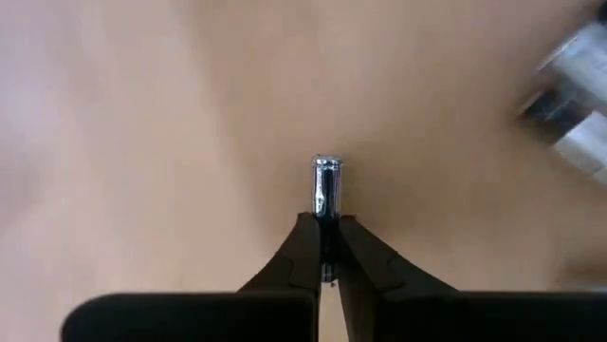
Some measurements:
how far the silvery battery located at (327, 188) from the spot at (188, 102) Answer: 66 mm
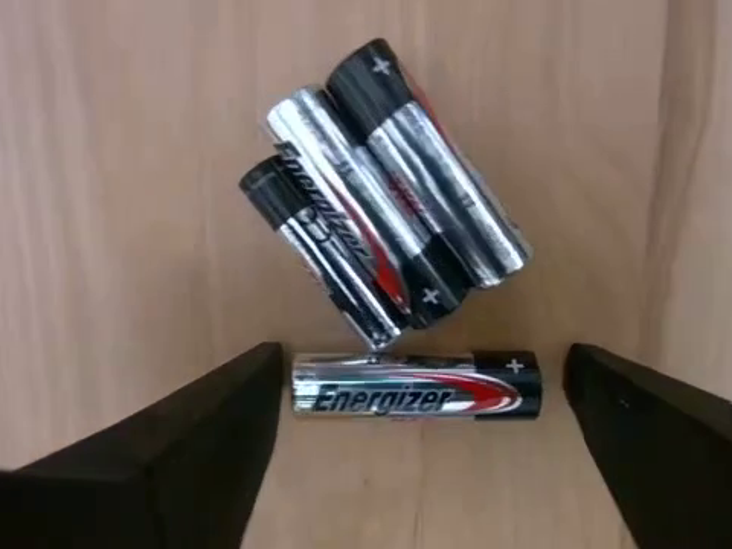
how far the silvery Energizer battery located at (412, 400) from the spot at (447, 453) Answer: 19 mm
